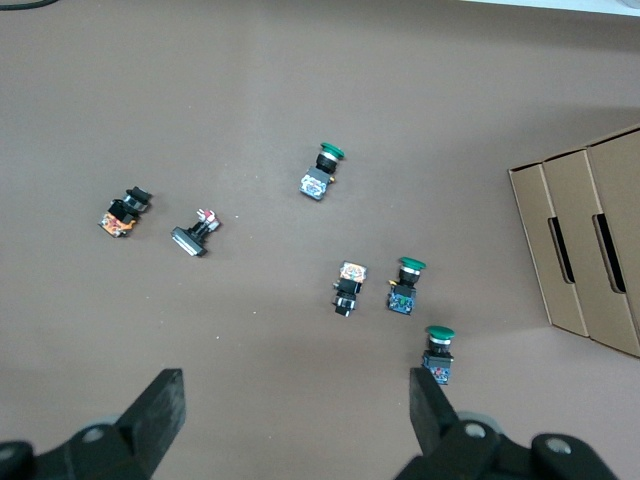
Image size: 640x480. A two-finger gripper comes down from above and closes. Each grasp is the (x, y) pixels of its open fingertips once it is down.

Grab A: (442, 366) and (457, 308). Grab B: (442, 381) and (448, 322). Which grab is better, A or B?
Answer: B

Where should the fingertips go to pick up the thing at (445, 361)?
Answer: [[417, 348], [456, 354]]

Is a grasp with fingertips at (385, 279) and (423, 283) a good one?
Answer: Yes

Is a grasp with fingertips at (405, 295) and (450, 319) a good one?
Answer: No

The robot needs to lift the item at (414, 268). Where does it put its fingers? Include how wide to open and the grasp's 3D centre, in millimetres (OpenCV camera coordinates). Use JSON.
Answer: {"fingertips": [[386, 279], [421, 289]], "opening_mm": 54, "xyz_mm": [120, 64, 573]}

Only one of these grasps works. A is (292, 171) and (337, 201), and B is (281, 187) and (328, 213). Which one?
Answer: A

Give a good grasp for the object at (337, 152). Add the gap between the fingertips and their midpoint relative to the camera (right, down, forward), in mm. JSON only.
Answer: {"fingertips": [[305, 164], [339, 182]], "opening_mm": 56, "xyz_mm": [0, -101, 572]}

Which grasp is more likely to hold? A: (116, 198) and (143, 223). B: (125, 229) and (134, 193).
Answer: A

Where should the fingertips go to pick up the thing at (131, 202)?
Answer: [[107, 196], [151, 226]]

